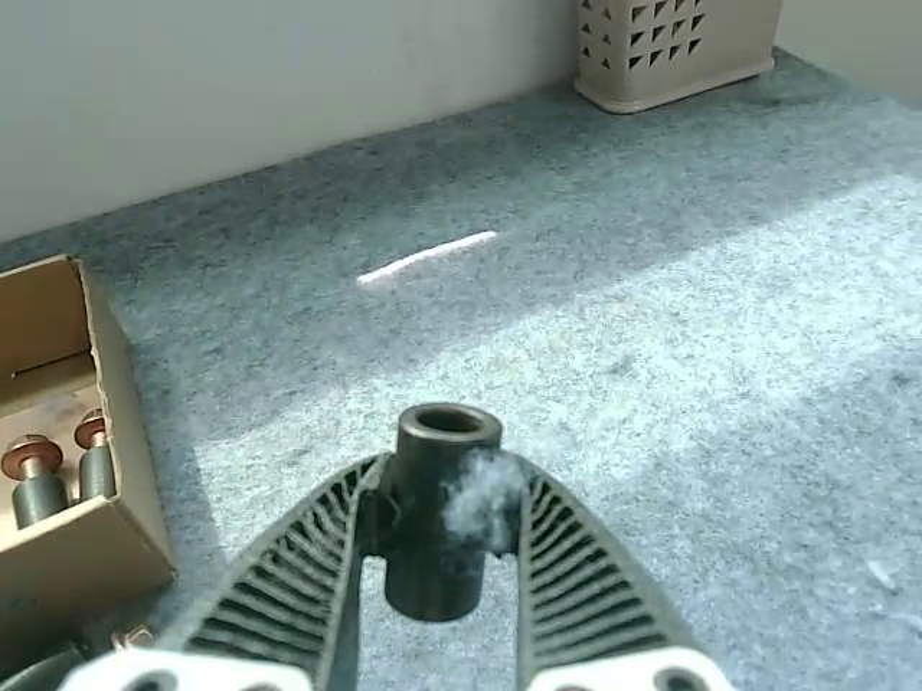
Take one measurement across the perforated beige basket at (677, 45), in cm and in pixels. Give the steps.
Real size ≈ 14.2 cm
Opposite edges: (578, 56), (772, 56)
Apparent size = 772 - 578 = 194 px
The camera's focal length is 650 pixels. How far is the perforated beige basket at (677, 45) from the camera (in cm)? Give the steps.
Depth = focal length · real size / apparent size = 650 · 14.2 / 194 = 47.6 cm
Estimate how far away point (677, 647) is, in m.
0.078
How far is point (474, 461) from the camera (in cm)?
10.7
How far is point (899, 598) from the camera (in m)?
0.208
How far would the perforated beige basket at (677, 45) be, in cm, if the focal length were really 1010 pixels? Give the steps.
Depth = focal length · real size / apparent size = 1010 · 14.2 / 194 = 73.9 cm
